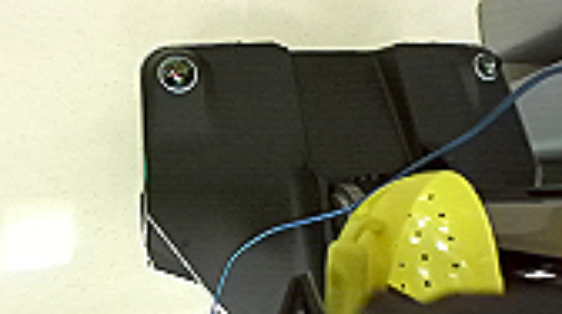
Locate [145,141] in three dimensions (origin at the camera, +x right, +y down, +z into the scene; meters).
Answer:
(-0.182, -0.021, 0.408)

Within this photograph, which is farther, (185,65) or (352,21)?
(352,21)

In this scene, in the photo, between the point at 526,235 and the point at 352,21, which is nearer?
the point at 526,235

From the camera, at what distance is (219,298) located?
1.204 feet

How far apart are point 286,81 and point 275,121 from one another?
0.07 m

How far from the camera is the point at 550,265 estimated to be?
0.21 metres

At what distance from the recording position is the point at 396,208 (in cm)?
15.9

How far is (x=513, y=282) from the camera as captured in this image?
8.48 inches

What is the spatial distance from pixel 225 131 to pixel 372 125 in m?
0.25

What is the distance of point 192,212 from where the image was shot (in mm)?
392

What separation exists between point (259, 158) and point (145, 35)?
0.51m

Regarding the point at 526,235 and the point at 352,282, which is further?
the point at 526,235

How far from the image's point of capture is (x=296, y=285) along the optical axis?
12.0 centimetres

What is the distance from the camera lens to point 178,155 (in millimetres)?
409

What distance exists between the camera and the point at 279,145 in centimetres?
43.4

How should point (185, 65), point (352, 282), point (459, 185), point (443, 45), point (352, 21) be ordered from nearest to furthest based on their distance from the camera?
point (352, 282) < point (459, 185) < point (185, 65) < point (443, 45) < point (352, 21)

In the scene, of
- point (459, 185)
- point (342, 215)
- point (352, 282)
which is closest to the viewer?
point (352, 282)

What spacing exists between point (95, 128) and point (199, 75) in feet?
1.28

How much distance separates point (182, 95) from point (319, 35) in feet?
1.74

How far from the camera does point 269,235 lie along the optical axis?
39.5 cm

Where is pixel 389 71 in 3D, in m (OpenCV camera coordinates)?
(0.192, -0.152, 0.534)

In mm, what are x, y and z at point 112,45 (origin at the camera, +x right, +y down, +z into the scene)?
(-394, -264, 709)

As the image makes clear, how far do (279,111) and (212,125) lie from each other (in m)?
0.10
